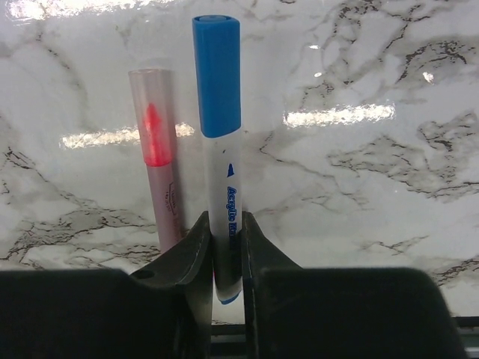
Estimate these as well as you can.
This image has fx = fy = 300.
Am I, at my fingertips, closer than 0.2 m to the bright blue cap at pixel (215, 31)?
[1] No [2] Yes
2
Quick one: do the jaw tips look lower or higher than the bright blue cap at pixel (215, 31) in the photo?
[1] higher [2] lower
2
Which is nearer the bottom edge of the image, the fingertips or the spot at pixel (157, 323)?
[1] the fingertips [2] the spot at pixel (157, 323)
2
